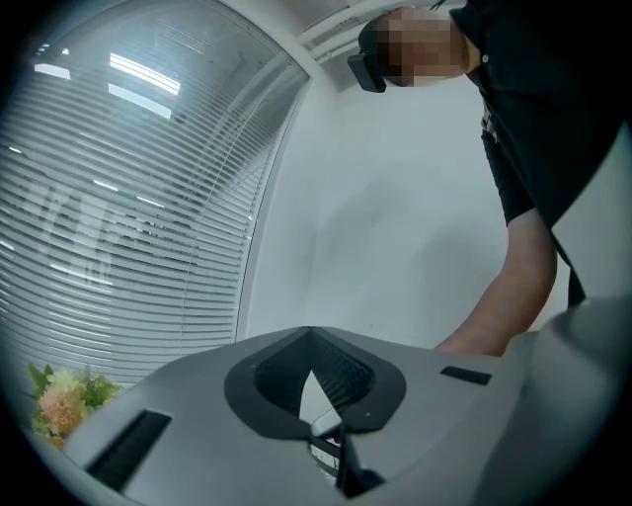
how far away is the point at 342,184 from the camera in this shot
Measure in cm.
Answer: Approx. 69.4 centimetres.
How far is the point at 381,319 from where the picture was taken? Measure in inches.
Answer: Approx. 18.3 inches.
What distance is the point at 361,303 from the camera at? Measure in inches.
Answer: Approx. 20.4 inches.
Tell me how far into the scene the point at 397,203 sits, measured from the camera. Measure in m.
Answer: Approx. 0.511 metres.
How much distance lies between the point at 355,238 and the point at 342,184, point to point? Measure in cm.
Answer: Approx. 30.1 centimetres.
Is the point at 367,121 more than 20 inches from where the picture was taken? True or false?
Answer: True.
